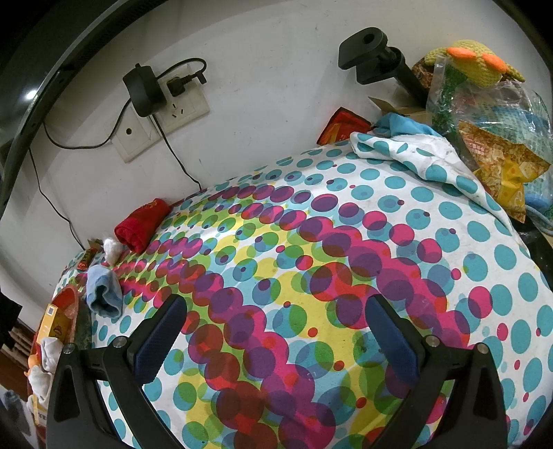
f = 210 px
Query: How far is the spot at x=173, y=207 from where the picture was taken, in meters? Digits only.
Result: 0.342
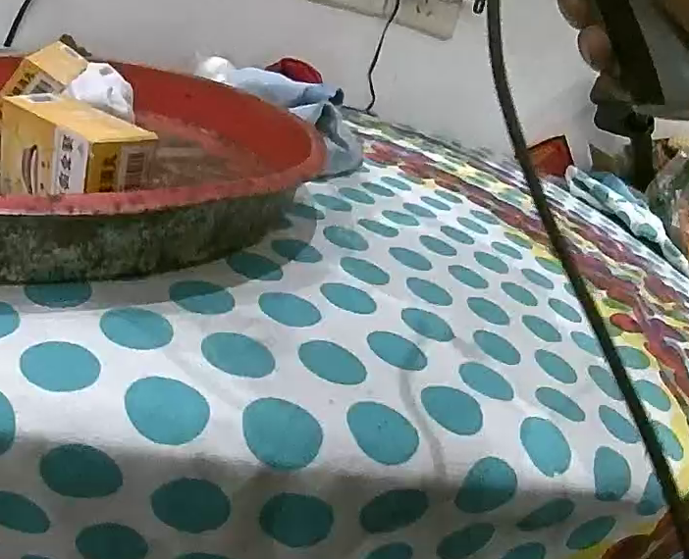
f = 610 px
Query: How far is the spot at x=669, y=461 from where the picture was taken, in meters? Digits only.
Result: 0.244
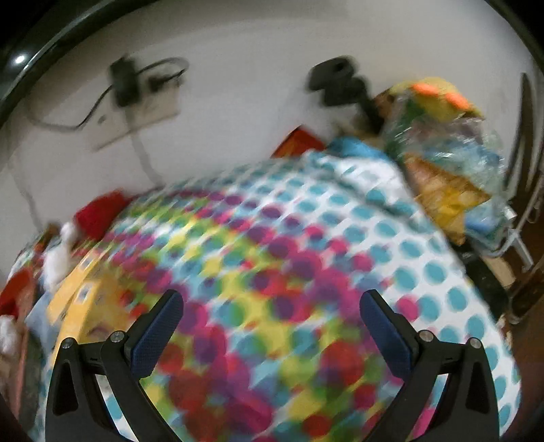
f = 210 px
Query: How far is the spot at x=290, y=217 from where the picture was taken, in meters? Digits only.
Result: 0.223
